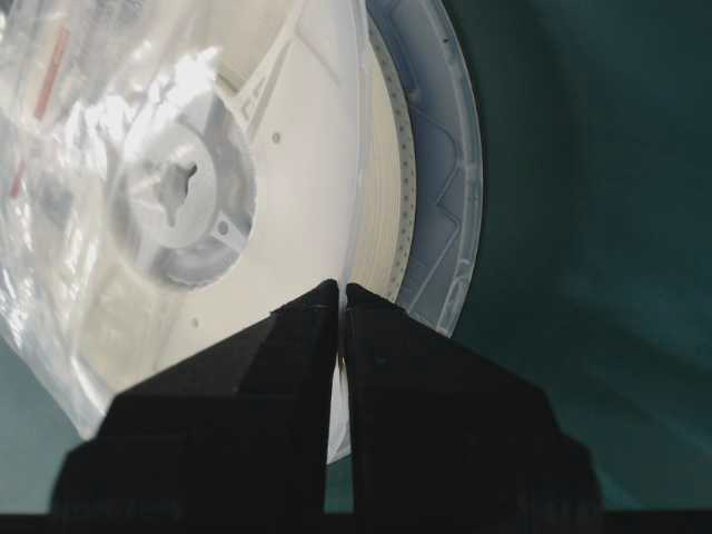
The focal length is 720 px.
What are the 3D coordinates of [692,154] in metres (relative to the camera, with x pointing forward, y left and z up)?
(0.132, -0.062, 0.023)

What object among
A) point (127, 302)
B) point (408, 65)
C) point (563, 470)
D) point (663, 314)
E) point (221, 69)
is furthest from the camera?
point (127, 302)

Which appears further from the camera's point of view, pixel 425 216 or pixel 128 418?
pixel 425 216

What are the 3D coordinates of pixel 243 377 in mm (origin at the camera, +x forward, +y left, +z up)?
(95, 14, -13)

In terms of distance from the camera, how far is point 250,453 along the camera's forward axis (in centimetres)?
8.0

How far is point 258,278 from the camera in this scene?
19.4 cm

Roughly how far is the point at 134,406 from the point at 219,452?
1.3 centimetres

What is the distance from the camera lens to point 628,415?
0.471 feet

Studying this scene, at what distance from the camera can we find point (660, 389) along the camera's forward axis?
140 mm

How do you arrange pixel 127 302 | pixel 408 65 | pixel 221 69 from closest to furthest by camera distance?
pixel 408 65, pixel 221 69, pixel 127 302

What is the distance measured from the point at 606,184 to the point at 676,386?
0.041 metres

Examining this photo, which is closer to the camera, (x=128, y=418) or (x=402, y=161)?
(x=128, y=418)

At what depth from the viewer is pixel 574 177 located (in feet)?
0.474

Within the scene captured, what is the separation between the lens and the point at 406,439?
0.078 m

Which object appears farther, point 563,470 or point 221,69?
point 221,69

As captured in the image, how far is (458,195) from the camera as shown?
15.9 centimetres

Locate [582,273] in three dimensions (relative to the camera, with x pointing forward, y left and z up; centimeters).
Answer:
(14.5, -4.6, 0.1)

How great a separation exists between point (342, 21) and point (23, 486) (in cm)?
21.2

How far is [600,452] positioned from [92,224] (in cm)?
16.4

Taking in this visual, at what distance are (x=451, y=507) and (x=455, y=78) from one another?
0.347ft

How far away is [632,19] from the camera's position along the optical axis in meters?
0.134

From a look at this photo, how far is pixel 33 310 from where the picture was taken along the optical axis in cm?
24.8
